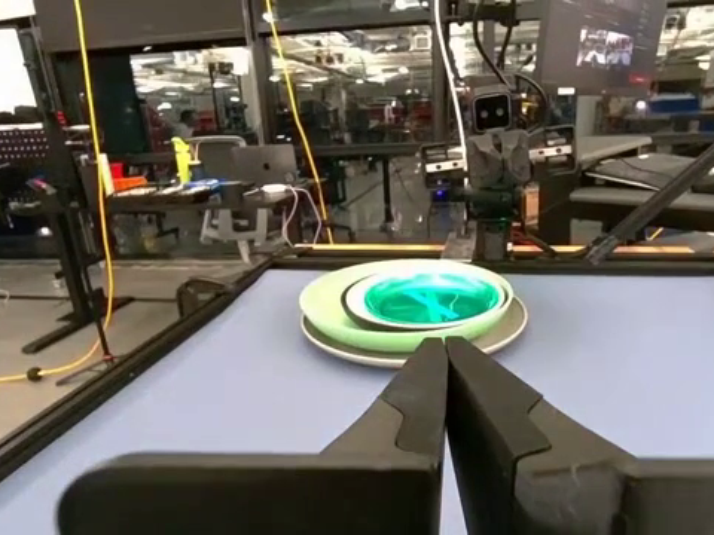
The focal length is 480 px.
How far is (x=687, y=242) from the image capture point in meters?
0.858

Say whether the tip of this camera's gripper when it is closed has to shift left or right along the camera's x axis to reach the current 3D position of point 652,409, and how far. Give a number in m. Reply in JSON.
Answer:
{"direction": "right", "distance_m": 0.235}

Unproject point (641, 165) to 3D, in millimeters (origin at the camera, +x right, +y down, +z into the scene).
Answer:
(672, -241, 1083)

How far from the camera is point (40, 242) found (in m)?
4.218

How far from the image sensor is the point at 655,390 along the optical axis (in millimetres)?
418

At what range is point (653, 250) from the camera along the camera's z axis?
0.809 m

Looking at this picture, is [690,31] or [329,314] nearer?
[329,314]

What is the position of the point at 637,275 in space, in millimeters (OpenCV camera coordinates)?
(419, 12, 686)

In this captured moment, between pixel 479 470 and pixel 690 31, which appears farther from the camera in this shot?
pixel 690 31

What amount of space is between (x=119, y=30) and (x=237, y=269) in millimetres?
1840

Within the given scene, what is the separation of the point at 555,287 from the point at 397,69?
123.90 inches

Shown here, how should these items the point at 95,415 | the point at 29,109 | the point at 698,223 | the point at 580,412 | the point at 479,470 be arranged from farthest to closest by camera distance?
the point at 29,109, the point at 698,223, the point at 95,415, the point at 580,412, the point at 479,470

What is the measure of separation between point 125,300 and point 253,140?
1401 mm

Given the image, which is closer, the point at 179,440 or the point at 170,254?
the point at 179,440

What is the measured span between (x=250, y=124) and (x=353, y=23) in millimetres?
1018

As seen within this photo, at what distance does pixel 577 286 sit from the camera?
0.664 meters

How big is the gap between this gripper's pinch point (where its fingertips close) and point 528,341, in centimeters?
45.4

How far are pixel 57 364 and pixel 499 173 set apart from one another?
2.649 meters

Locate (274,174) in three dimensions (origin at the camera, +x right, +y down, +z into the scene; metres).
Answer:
(-0.413, -0.471, 2.492)

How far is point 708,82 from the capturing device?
9.764ft

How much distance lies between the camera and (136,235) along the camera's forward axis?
153.86 inches

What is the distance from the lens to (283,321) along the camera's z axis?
0.625 m

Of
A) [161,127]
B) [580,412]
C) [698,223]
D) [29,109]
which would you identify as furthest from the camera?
[161,127]

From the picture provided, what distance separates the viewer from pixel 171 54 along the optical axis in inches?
141.97

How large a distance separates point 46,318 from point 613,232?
10.957 ft

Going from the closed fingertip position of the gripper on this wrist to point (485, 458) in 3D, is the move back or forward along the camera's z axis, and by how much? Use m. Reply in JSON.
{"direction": "back", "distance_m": 0.038}

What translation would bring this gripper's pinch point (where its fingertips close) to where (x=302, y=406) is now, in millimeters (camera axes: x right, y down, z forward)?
(-68, 106, 334)
